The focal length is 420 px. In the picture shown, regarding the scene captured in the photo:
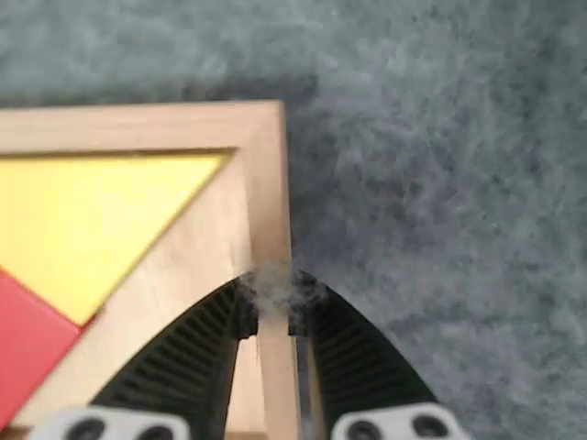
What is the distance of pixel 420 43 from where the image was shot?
0.115 metres

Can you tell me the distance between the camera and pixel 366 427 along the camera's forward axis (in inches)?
2.93

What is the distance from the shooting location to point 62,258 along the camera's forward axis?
0.419 feet

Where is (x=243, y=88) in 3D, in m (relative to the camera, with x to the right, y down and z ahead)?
(-0.013, -0.036, 0.119)

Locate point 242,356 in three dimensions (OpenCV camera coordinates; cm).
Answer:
(-1.6, 5.0, 14.8)

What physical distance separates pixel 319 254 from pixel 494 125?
0.065 m

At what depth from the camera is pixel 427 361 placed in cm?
15.1

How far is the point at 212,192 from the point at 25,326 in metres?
0.078

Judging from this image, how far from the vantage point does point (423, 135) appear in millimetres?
123

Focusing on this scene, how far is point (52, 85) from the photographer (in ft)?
0.390

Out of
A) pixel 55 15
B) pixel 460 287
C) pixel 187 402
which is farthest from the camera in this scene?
pixel 460 287

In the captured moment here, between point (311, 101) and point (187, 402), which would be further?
point (311, 101)

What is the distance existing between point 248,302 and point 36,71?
88 mm

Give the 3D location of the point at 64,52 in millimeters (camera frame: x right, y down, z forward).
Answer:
(-62, -45, 116)

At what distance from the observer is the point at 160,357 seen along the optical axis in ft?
0.298

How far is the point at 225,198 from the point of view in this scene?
0.416 ft

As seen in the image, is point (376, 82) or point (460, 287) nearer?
point (376, 82)

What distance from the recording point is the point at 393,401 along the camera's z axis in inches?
3.19

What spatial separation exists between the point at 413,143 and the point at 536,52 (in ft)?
0.133

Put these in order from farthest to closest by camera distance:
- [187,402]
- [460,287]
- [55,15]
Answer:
1. [460,287]
2. [55,15]
3. [187,402]

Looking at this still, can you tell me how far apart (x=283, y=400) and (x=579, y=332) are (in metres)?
0.107

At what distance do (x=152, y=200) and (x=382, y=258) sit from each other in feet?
0.245

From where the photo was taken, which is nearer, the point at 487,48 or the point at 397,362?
the point at 397,362
